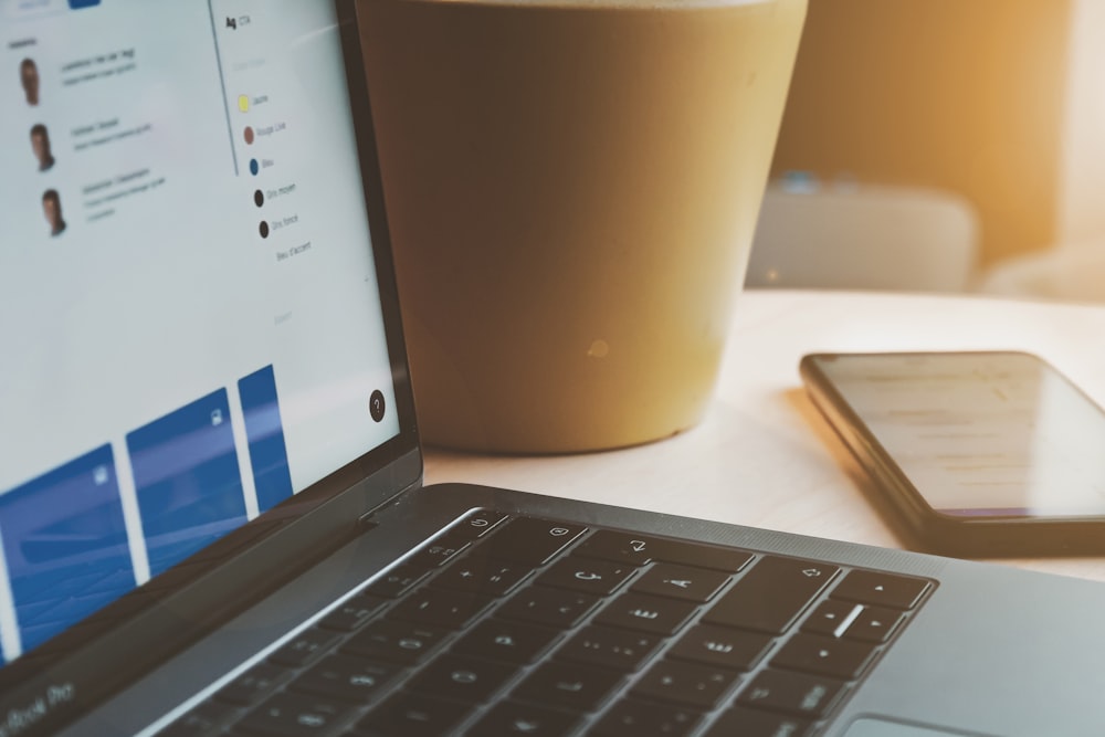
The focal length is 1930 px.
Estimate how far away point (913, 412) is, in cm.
44.3
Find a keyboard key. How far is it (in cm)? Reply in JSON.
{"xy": [661, 551], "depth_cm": 36.2}
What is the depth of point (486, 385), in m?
0.427
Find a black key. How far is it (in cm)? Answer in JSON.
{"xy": [770, 595], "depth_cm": 34.6}
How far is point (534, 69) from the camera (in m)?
0.389
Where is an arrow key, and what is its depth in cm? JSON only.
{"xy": [882, 589], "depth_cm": 35.0}
